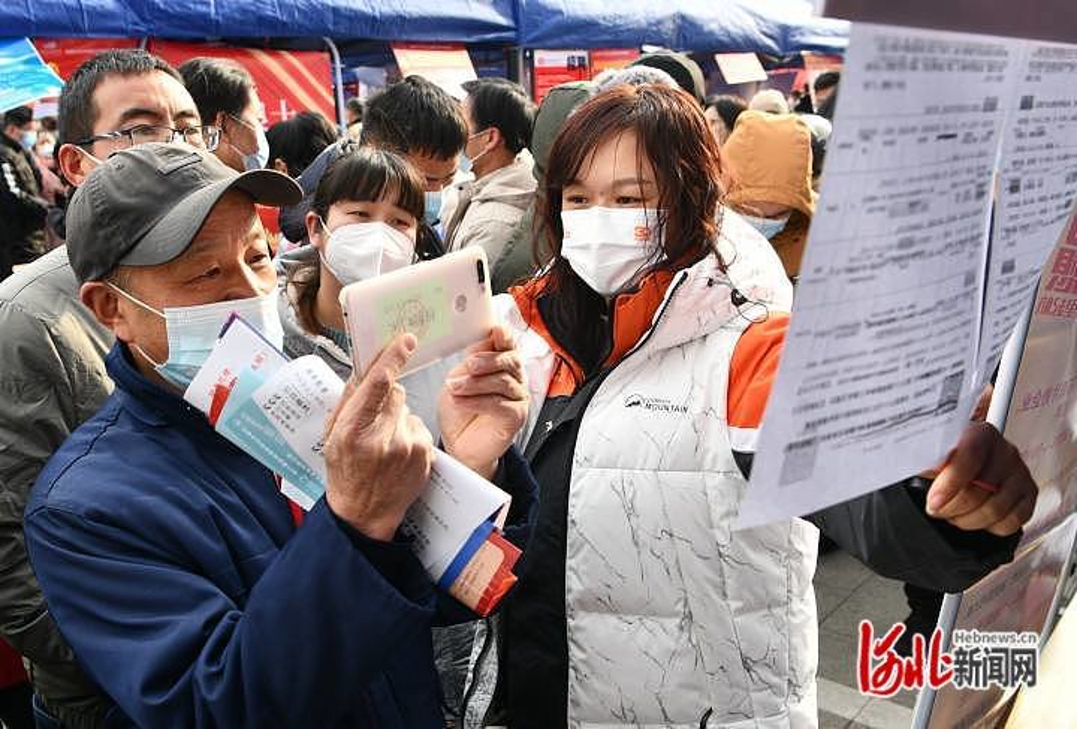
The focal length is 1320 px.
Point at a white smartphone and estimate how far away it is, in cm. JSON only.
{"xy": [421, 309], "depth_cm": 110.8}
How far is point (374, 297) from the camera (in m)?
1.060
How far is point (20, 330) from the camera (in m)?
1.659
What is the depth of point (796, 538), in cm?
137.0
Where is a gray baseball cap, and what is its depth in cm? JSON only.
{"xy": [154, 205], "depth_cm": 129.2}
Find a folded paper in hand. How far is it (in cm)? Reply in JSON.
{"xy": [295, 443], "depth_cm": 116.8}
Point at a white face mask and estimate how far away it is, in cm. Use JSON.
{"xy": [207, 331], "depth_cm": 129.6}
